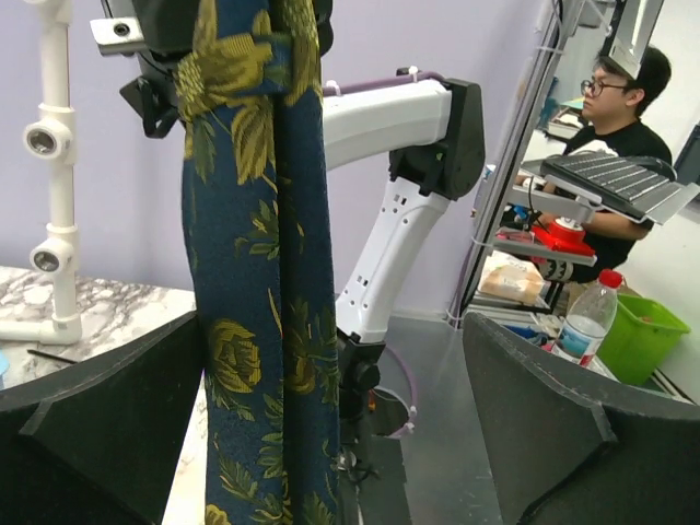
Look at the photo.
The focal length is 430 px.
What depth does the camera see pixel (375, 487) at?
0.512 m.
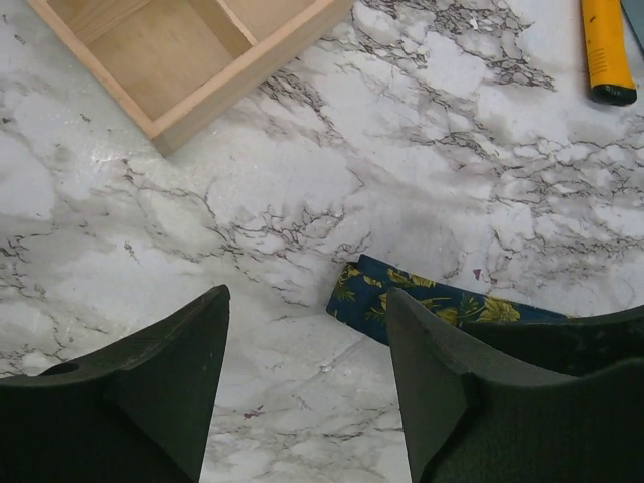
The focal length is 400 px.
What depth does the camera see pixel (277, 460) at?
0.277 m.
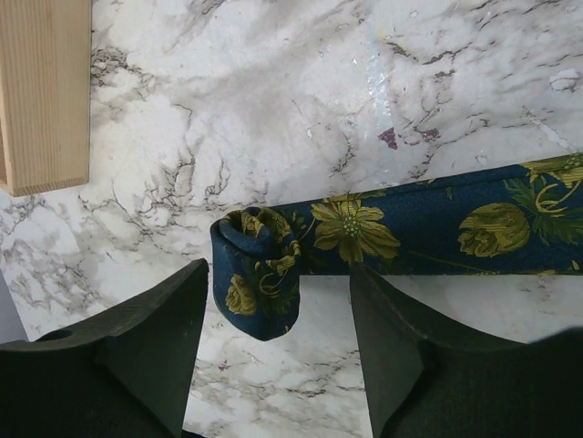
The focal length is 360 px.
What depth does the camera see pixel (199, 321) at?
0.136 m.
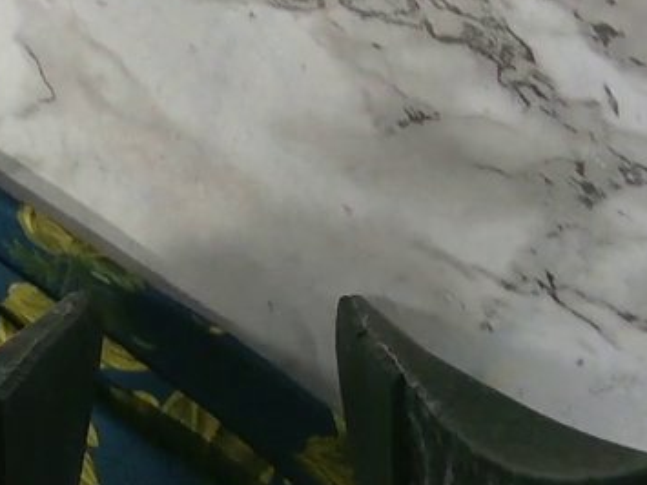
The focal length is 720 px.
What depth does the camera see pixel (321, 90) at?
0.146 m.
